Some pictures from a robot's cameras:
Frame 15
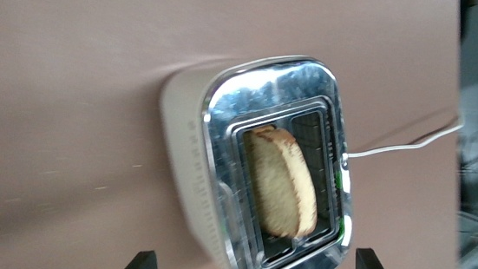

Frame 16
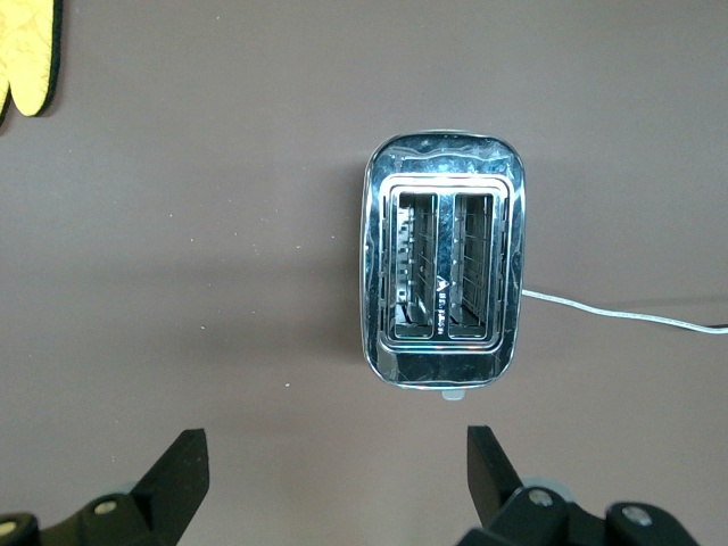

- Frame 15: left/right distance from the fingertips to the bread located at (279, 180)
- 1.2 centimetres right
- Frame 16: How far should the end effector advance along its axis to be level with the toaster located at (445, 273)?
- 26.1 centimetres
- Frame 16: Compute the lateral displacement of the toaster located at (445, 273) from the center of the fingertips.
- 8.8 centimetres right
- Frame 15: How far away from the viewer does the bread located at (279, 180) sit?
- 29.3 centimetres
